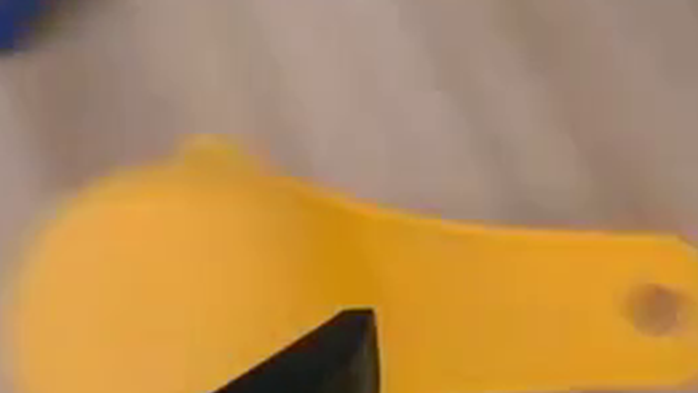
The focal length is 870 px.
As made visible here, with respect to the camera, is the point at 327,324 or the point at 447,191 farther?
the point at 447,191

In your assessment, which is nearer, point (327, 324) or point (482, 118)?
point (327, 324)

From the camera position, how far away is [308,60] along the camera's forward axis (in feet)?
0.640

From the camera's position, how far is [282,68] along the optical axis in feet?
0.644

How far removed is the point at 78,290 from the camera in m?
0.171

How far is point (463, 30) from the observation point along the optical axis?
18.7 centimetres

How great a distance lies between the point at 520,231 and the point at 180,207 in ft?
0.220

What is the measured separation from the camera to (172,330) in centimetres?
16.7

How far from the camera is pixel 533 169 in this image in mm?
182

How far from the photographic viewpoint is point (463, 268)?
0.588 feet

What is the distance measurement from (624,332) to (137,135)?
0.374ft

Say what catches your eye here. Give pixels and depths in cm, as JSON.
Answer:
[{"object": "yellow cup", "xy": [242, 274], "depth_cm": 17.1}]

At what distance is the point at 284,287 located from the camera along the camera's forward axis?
0.568 ft

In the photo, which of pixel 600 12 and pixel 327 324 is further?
pixel 600 12

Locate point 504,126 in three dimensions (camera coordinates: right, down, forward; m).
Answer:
(0.034, -0.015, 0.184)

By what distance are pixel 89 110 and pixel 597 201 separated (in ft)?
0.373

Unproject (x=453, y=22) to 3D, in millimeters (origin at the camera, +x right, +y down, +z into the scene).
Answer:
(23, -38, 188)

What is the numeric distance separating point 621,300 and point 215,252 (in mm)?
80
